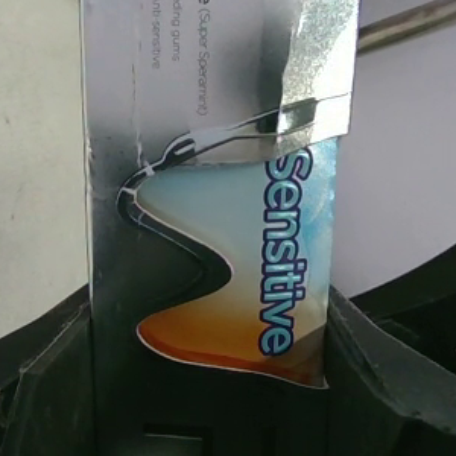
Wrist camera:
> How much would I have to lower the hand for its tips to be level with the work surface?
Approx. 8.1 inches.
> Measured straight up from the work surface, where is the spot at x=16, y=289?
Approx. 0.0 inches.
